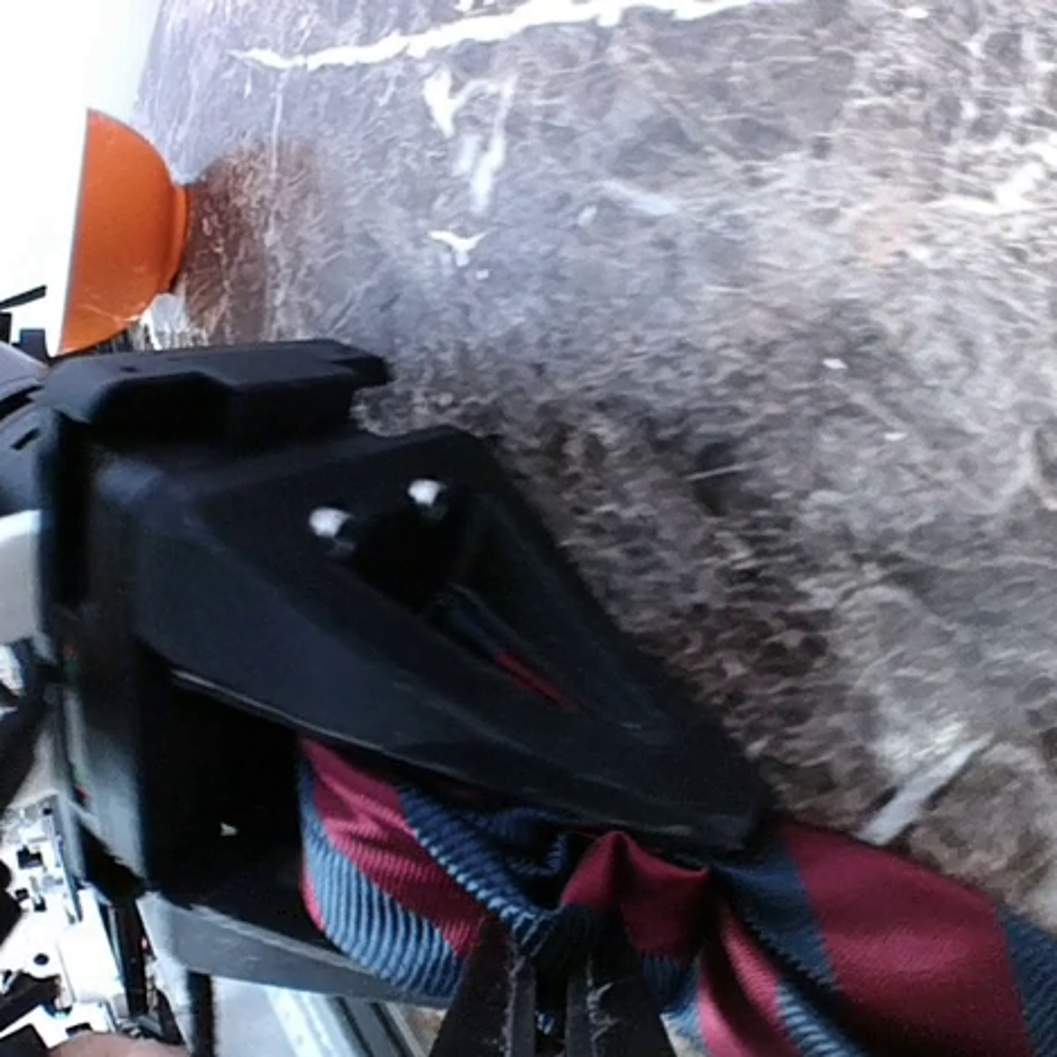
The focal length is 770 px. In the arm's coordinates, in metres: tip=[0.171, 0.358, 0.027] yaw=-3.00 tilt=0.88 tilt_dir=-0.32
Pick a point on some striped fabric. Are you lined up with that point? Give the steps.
Striped fabric: at (818, 958)
Going straight down, the gripper lands at: (670, 872)
Error right in the image ≈ 0.032 m
Error up in the image ≈ 0.004 m
Image right, in the arm's axes = (cos(yaw), sin(yaw)) = (cos(-3.00), sin(-3.00)) = (-0.990, -0.141)
Image up, in the arm's axes = (-sin(yaw), cos(yaw)) = (0.141, -0.990)
Move = error right · image right + error up · image up = 0.032 · (-0.990, -0.141) + 0.004 · (0.141, -0.990) = (-0.031, -0.008) m
Goal = tip + move = (0.171, 0.358) + (-0.031, -0.008) = (0.140, 0.350) m
Distance to move = √((-0.031)² + (-0.008)²) = 0.032 m
Lined up (within 0.02 m)? 0.032 ≥ 0.02, so no
